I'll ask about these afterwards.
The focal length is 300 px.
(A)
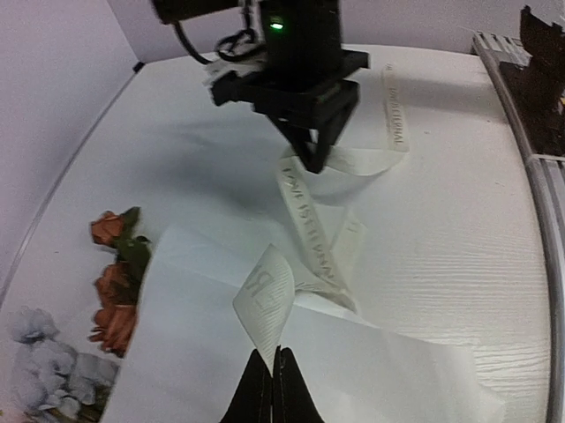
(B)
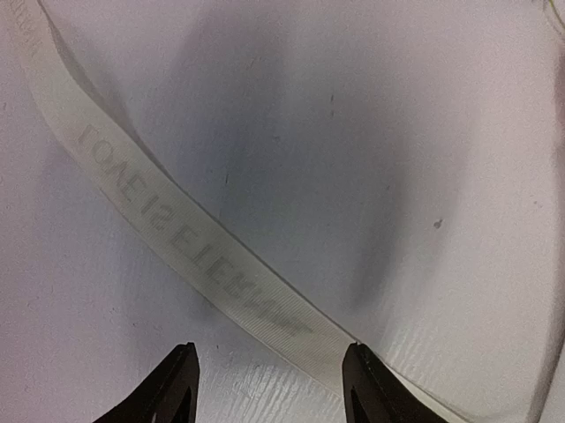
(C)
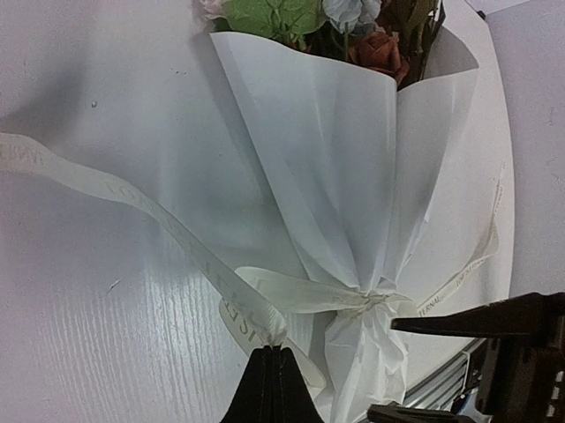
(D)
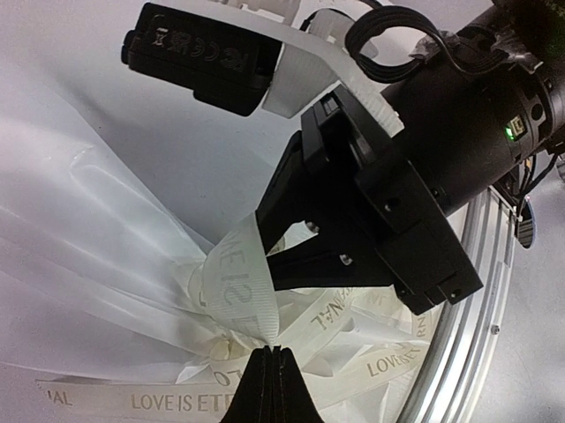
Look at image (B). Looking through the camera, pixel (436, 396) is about 10.9 centimeters away.
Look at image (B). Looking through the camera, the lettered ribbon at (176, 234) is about 10.4 centimeters away.
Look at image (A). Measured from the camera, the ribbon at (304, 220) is 28.8 centimeters away.
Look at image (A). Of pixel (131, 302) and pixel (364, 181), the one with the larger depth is pixel (364, 181).
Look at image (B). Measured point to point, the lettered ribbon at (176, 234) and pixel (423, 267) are 9.5 centimeters apart.
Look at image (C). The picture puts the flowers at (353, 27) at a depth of 19.4 centimeters.
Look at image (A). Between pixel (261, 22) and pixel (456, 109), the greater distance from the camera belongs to pixel (456, 109).
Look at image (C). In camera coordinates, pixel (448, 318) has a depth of 12.3 centimeters.
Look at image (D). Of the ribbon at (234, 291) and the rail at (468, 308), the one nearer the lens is the ribbon.
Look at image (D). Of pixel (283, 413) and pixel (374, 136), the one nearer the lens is pixel (283, 413).
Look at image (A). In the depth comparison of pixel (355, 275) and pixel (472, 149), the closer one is pixel (355, 275).
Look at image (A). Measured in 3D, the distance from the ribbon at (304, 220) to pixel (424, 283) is 12.9 centimeters.
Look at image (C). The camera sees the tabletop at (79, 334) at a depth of 15.6 centimeters.
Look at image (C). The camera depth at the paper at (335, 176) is 20.4 centimeters.
